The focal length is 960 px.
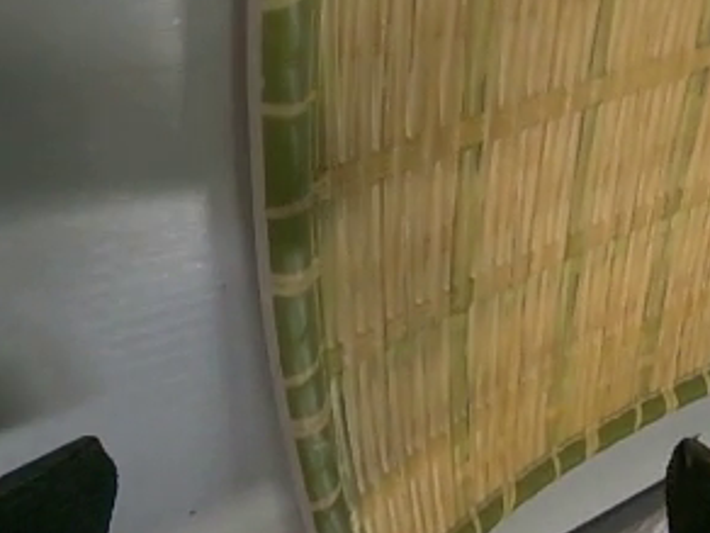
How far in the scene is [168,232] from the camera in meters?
0.155

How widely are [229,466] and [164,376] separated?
0.030 meters

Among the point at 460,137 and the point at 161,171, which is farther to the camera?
the point at 460,137

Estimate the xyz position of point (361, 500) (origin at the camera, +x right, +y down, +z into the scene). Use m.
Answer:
(0.001, 0.050, 0.201)

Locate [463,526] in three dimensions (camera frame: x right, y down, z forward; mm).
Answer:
(26, 63, 224)

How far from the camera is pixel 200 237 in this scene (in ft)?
0.523

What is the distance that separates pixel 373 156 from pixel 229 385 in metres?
0.050

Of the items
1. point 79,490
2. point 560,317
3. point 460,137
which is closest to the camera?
point 79,490

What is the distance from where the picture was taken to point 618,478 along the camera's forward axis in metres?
0.296

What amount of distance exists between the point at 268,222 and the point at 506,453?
104 millimetres

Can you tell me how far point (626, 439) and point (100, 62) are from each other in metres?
0.208

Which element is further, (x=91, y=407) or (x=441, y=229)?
(x=441, y=229)

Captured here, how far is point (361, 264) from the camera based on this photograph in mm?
180

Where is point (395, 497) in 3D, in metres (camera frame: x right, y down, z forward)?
(0.009, 0.051, 0.207)

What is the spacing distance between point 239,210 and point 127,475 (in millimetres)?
53

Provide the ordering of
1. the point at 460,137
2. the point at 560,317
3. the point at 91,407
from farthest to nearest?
the point at 560,317, the point at 460,137, the point at 91,407

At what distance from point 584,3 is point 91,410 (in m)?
0.119

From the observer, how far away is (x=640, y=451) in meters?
0.296

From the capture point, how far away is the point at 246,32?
0.147m

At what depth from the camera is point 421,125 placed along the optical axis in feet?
0.574

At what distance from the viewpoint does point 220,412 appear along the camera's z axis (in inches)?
7.08

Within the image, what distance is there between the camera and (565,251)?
21.8 cm
